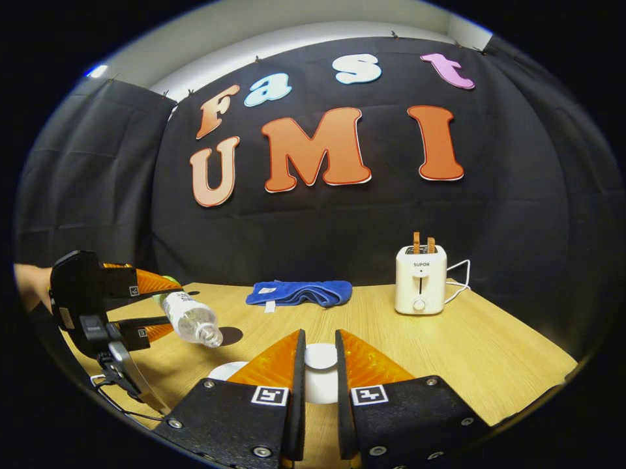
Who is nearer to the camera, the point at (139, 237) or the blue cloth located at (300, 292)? blue cloth located at (300, 292)
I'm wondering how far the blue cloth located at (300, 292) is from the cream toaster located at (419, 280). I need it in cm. 34.2
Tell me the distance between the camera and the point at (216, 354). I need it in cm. 31.0
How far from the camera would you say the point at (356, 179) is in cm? 59.5
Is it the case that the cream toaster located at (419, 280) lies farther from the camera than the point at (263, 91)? No
